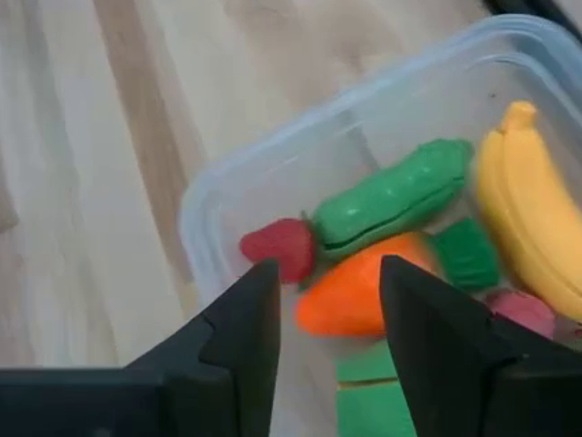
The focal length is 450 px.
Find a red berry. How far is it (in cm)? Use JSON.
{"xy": [276, 244], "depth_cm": 20.7}
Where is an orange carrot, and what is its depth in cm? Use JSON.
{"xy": [349, 296], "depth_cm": 19.6}
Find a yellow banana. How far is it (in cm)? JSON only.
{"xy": [550, 226], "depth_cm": 18.1}
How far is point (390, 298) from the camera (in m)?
0.096
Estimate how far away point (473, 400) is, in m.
0.063
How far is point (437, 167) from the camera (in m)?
0.207
